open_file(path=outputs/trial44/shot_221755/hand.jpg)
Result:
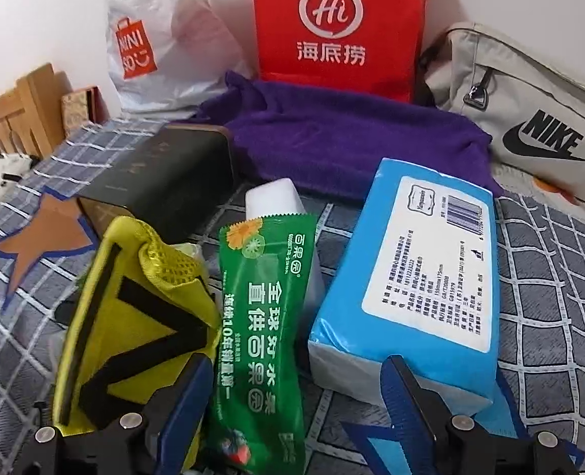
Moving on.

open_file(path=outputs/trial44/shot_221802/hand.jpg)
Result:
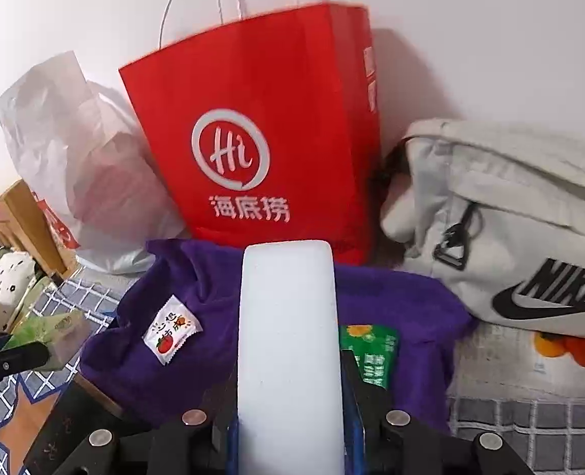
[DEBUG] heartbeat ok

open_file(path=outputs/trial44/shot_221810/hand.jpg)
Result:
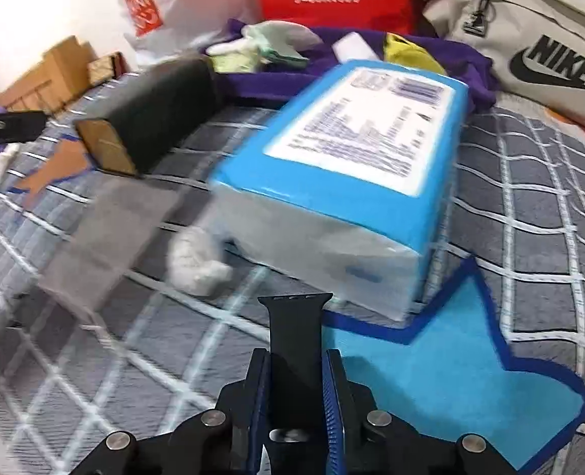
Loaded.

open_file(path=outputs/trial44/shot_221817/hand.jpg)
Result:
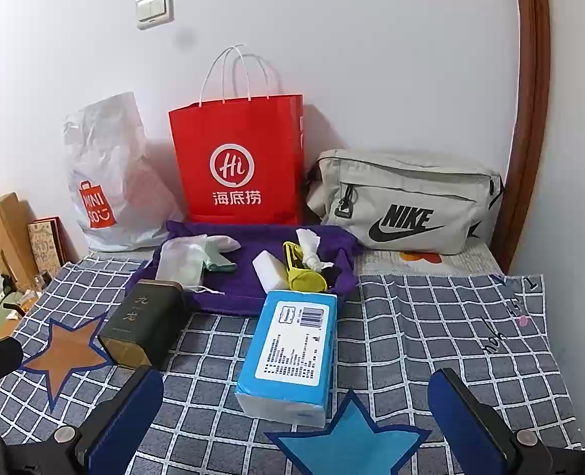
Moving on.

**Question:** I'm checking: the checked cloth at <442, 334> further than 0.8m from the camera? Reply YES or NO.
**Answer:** NO.

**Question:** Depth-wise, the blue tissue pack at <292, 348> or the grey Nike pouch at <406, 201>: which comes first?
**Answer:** The blue tissue pack.

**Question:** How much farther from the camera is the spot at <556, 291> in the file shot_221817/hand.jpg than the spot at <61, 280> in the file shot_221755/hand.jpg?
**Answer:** 0.237m.

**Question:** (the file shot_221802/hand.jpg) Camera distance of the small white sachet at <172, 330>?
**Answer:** 0.309m.

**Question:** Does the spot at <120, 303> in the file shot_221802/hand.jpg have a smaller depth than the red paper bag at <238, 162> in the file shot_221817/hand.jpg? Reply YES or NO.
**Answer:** YES.

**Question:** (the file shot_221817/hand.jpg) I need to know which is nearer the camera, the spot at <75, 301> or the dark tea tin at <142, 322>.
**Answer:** The dark tea tin at <142, 322>.

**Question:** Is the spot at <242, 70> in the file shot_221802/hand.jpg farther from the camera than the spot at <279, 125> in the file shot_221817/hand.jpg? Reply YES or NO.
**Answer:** NO.

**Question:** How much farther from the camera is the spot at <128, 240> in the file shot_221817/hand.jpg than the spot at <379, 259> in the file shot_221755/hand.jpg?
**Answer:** 0.433m.

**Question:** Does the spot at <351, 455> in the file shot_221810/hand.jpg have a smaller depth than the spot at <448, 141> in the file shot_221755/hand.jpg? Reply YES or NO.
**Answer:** YES.

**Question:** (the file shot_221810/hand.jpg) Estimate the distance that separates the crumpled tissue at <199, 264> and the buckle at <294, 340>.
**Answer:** 0.057m.

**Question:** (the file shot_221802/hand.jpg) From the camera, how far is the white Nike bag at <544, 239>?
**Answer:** 0.190m.

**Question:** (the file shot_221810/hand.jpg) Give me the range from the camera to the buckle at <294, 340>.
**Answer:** 0.122m.

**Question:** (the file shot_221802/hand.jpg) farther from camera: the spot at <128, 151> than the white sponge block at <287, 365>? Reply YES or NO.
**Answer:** YES.

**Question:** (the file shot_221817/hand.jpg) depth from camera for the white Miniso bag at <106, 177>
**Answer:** 0.499m.

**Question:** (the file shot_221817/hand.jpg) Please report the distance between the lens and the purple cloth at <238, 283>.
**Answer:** 0.497m.

